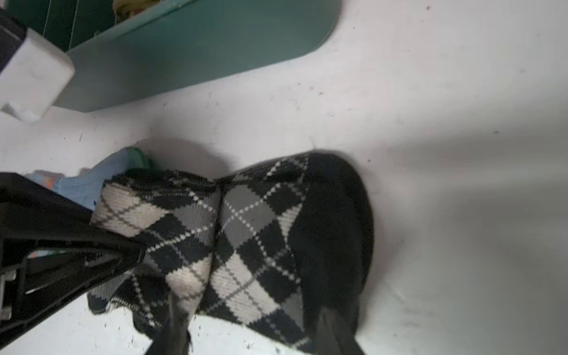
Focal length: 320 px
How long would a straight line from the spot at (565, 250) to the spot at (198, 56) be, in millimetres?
173 millimetres.
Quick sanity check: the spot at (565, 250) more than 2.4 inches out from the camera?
Yes.
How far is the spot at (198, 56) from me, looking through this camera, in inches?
6.7 inches.
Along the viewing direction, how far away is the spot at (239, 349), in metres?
0.182 metres.
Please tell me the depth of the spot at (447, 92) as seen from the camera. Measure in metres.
0.141 metres.
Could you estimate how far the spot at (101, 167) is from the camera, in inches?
10.2 inches.
